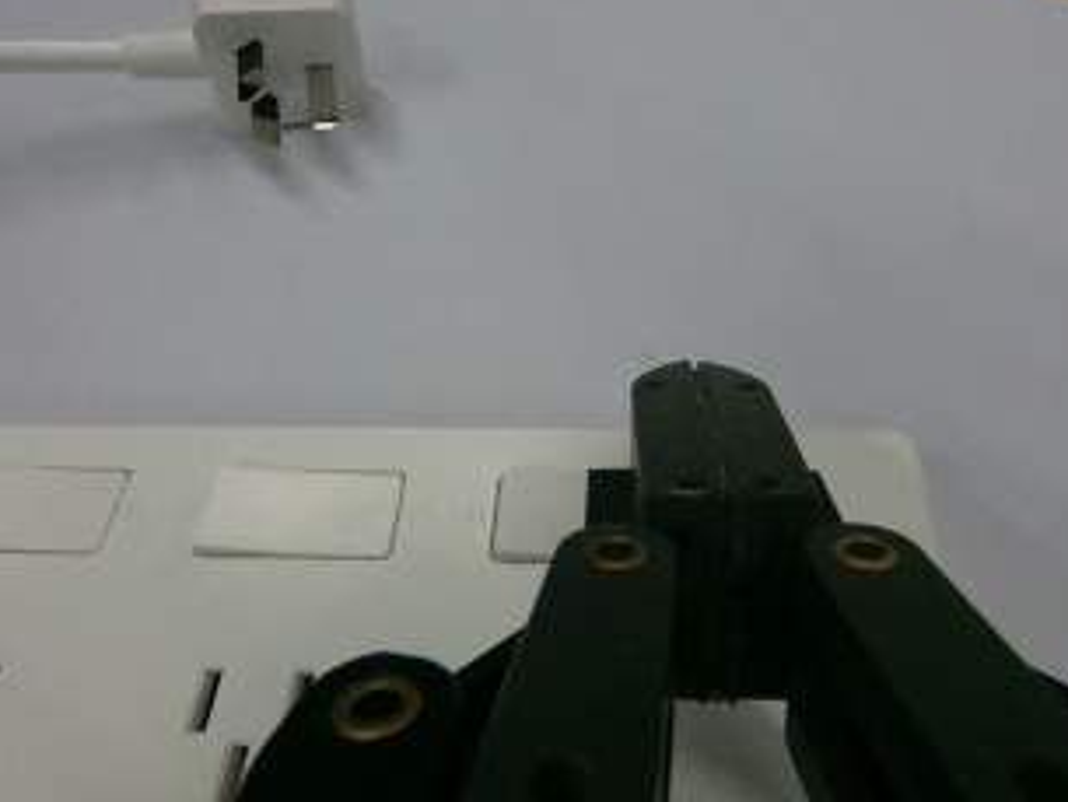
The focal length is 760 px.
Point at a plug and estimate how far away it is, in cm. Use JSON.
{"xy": [274, 8], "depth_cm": 16.9}
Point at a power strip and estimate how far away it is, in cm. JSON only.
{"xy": [138, 572], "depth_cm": 10.8}
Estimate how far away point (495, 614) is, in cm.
10.3
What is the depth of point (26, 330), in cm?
16.4
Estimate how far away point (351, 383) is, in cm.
15.4
